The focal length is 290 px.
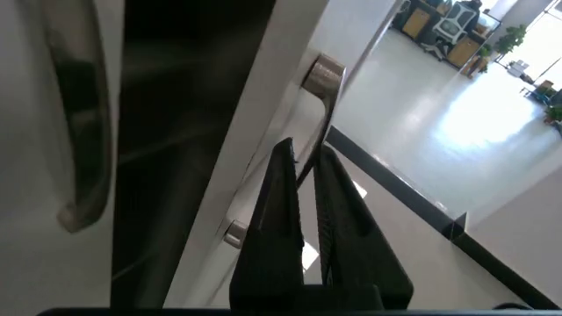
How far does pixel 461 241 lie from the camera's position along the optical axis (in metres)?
1.398

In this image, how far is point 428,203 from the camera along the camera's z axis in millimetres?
1556

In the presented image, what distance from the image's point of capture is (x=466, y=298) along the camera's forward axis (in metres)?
1.191

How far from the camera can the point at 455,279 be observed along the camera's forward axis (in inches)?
49.86

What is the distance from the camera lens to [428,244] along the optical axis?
4.538 ft

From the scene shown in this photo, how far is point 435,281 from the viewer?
1.210 metres

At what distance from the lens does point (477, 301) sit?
119.9cm

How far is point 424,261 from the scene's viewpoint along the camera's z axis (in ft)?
4.232

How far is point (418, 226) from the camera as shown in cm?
143.0
